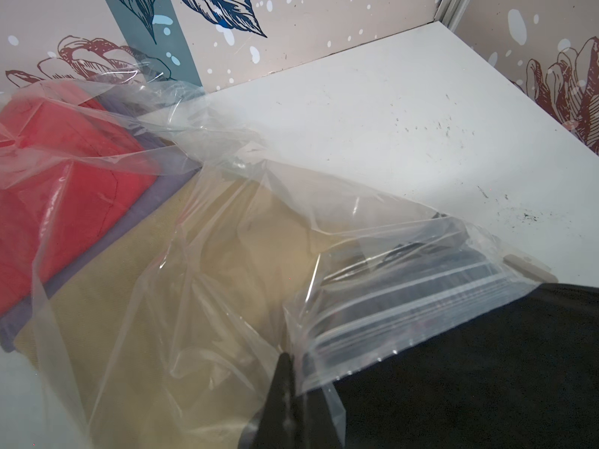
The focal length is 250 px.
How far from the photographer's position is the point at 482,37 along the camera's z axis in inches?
21.78

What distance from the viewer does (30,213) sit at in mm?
243

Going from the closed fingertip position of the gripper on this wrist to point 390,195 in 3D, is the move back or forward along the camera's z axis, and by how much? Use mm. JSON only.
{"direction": "forward", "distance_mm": 279}

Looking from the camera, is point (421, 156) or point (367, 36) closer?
point (421, 156)

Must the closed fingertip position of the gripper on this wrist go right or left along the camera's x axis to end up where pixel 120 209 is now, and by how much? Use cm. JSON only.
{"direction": "left", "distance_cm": 19.2}

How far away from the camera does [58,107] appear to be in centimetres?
28.8

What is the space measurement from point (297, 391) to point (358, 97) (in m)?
0.48

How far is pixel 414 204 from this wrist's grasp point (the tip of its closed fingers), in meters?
0.33

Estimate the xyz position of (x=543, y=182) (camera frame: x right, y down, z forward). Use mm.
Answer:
(374, -60, 397)

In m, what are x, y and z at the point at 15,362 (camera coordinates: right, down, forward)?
(-0.314, 0.143, 0.271)

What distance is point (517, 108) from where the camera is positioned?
462 millimetres

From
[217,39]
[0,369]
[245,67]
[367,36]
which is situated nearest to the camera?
[0,369]

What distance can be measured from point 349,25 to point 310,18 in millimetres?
96

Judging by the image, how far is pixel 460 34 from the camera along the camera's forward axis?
591 millimetres

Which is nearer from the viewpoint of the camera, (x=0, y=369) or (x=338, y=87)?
(x=0, y=369)

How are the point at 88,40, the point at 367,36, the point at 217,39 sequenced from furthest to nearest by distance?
the point at 367,36 → the point at 217,39 → the point at 88,40

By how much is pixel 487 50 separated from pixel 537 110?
0.19m

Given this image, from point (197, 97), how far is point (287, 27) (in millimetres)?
211

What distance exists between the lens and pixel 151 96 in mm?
408

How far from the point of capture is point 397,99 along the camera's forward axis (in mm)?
462

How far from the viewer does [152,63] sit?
41.1cm

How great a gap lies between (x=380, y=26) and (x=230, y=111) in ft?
1.29

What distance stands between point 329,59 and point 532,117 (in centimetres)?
37.9

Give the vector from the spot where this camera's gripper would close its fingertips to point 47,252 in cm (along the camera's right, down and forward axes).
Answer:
(-24.7, -2.3, 14.6)

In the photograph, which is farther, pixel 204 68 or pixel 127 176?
pixel 204 68

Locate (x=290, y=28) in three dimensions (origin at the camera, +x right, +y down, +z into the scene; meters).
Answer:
(-0.017, -0.351, 0.474)

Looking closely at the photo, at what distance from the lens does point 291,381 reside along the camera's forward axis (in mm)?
78
